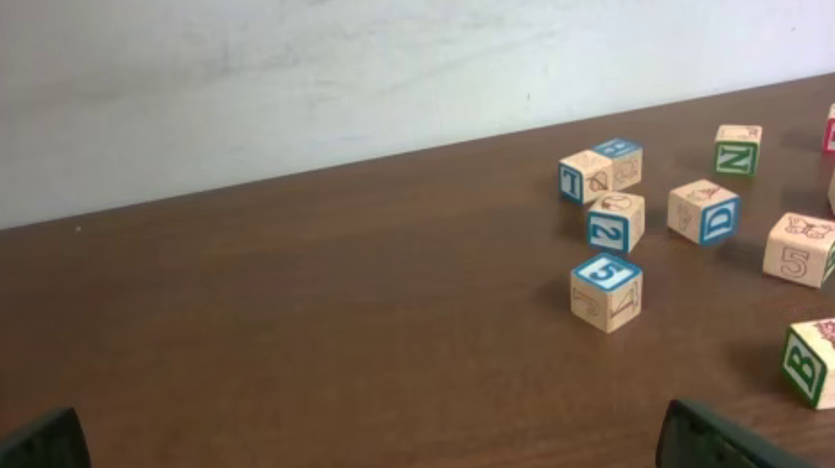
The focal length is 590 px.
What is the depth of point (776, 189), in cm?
43.7
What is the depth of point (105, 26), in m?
0.56
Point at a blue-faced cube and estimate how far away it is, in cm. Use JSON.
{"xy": [609, 278], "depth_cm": 33.6}
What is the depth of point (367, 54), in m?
0.58
